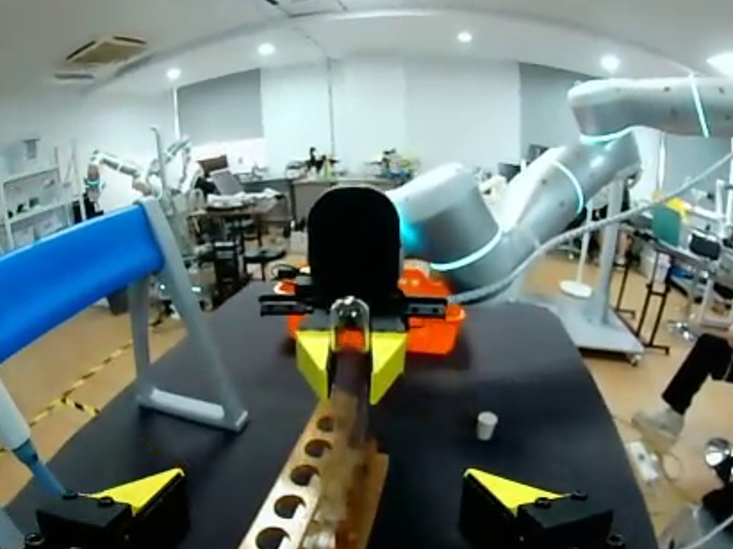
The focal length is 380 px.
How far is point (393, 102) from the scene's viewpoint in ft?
15.915

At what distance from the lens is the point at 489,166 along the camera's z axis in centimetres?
496.0

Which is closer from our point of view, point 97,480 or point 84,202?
point 97,480

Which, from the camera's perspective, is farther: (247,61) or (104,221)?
(247,61)

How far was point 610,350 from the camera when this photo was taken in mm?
1920

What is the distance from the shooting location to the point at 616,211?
202.3 cm

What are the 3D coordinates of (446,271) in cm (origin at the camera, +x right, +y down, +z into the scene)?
(8.8, -0.4, 41.0)

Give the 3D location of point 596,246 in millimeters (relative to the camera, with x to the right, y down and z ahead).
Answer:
(2874, -456, 4119)

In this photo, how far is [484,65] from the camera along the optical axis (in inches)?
178.01

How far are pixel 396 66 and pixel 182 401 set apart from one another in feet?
17.293

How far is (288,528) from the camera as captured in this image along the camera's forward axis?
196 millimetres

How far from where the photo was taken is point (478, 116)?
4.769 meters

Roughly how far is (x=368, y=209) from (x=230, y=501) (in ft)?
0.960

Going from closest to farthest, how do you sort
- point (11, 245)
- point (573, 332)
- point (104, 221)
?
point (104, 221) → point (573, 332) → point (11, 245)

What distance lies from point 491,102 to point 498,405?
17.071 ft

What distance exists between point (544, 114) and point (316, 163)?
10.686 feet

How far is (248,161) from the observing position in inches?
218.66

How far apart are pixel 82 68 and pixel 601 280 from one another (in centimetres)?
535.3

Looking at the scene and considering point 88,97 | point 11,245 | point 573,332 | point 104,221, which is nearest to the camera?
point 104,221

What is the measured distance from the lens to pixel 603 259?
2185 millimetres

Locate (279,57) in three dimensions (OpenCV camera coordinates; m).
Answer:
(-1.100, -3.103, 4.611)

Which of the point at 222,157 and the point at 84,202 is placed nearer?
the point at 84,202

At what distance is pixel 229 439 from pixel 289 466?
17.2 centimetres
